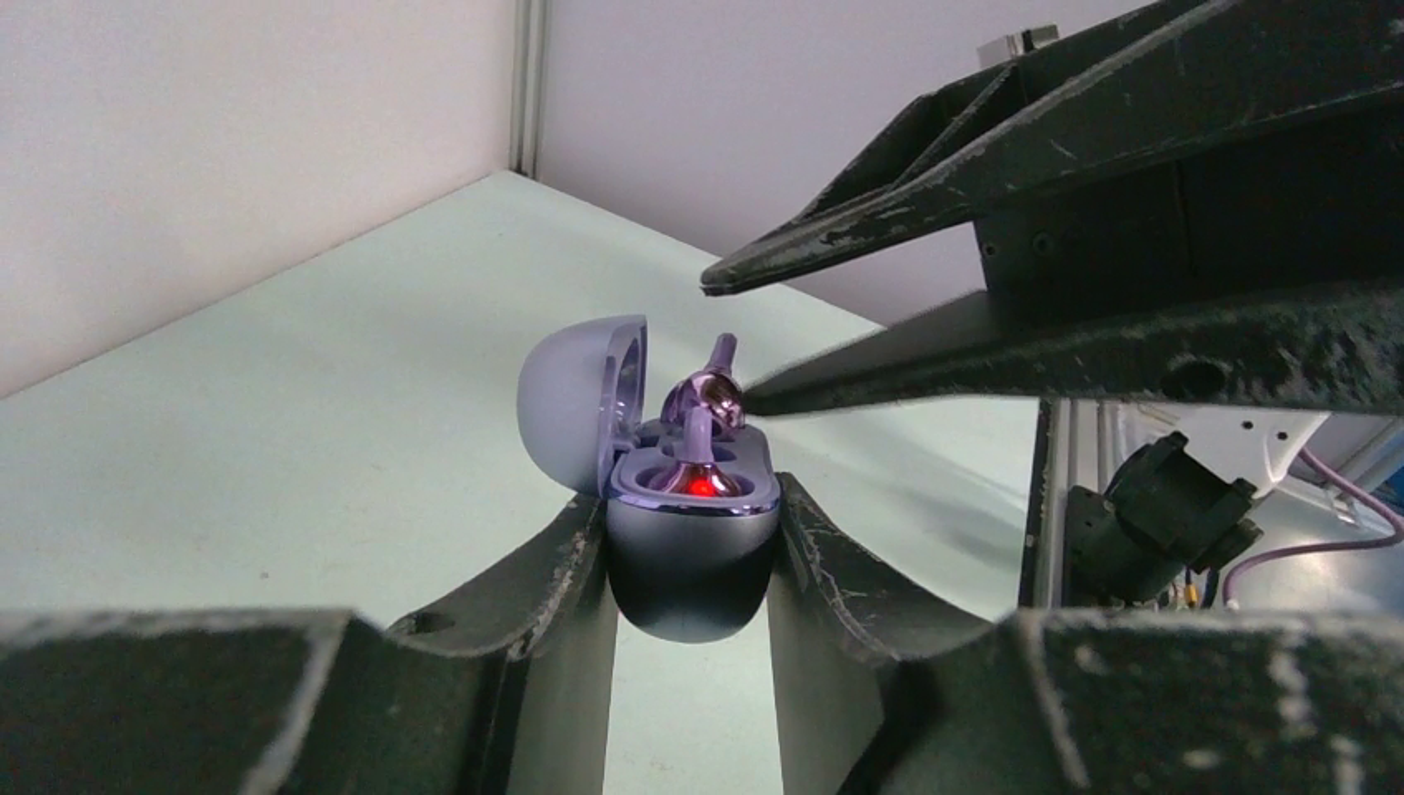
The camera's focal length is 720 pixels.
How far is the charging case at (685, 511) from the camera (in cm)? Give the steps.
True size ≈ 5.5 cm
Edges: (575, 324), (749, 620)
Size in pixels = √((749 − 575)² + (620 − 324)²) = 343 px
Depth = focal length × true size / size in pixels = 720 × 5.5 / 343 = 11.5 cm
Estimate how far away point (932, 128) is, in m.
0.166
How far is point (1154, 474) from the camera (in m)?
0.489
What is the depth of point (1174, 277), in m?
0.131
